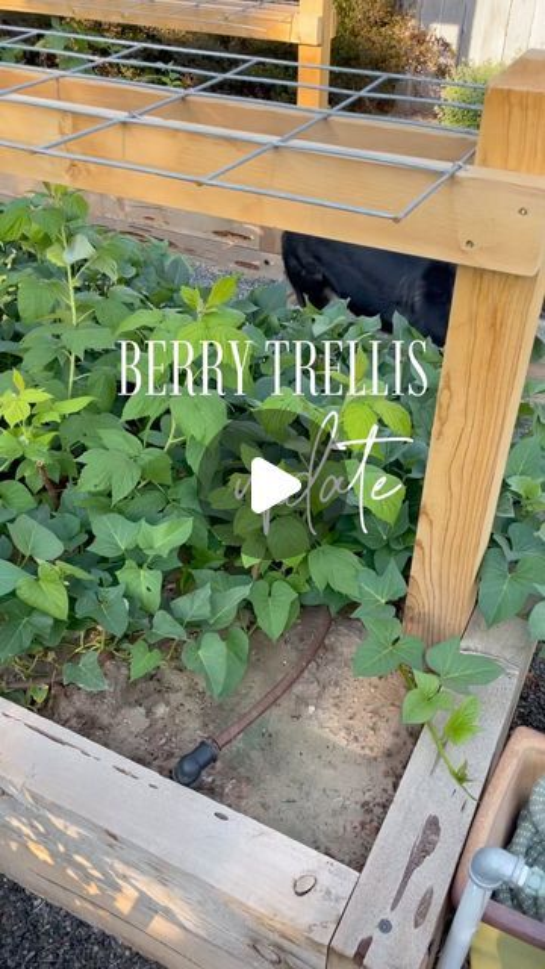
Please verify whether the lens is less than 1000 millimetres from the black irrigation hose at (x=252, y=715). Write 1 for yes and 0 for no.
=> 0
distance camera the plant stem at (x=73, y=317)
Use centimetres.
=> about 199.1 centimetres
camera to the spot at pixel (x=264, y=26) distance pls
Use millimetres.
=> about 3644 millimetres
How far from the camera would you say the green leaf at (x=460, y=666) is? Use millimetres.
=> about 1735 millimetres
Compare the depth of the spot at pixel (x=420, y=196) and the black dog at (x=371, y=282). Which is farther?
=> the black dog at (x=371, y=282)
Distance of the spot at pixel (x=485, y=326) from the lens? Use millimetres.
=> about 1539 millimetres
